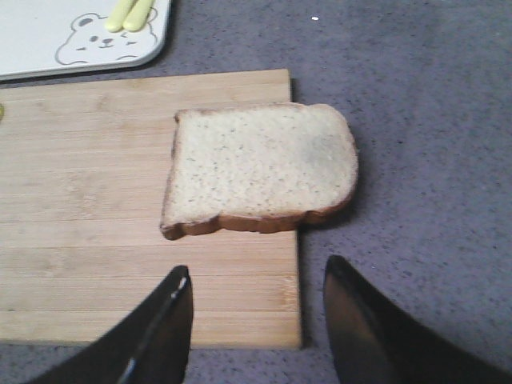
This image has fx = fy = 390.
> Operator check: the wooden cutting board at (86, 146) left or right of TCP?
left
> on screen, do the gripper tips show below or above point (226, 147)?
below
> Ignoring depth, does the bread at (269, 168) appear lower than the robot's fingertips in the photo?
no
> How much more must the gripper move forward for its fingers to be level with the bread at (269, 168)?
17.0 centimetres
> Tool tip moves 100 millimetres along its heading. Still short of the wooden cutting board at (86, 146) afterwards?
yes
